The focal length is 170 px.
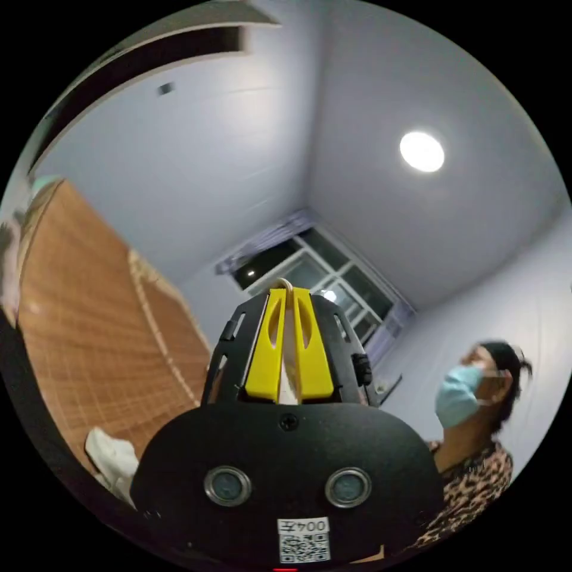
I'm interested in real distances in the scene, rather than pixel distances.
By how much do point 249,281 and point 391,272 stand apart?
3045 millimetres

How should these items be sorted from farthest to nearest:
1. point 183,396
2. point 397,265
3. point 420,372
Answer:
1. point 397,265
2. point 420,372
3. point 183,396

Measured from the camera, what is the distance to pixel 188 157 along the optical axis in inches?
50.52

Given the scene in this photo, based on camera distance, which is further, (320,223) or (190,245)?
(320,223)

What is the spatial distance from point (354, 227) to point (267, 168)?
2.082 m

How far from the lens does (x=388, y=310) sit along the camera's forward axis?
3.513m

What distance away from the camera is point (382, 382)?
2.329 m

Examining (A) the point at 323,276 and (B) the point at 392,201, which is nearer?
(B) the point at 392,201

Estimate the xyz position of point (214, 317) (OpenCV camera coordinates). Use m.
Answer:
(-1.366, 0.466, 2.886)

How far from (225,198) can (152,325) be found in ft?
6.569

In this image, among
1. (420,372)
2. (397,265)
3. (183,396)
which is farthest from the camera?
(397,265)

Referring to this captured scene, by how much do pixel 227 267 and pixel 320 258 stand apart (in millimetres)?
2024

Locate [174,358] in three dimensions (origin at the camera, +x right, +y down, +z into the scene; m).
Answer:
(-0.887, 0.511, 1.064)

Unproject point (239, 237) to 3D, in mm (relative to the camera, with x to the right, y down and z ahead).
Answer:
(-969, -1080, 3112)

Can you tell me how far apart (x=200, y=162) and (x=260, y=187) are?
1162 mm

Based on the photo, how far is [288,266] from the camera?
357.1 centimetres

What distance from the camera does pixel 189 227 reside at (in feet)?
6.867

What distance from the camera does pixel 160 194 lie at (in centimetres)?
138.1

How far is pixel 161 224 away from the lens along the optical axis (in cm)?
168.1

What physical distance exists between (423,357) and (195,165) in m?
4.119

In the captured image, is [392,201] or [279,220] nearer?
[392,201]

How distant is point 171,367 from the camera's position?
95.1 centimetres

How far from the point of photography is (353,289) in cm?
356.3
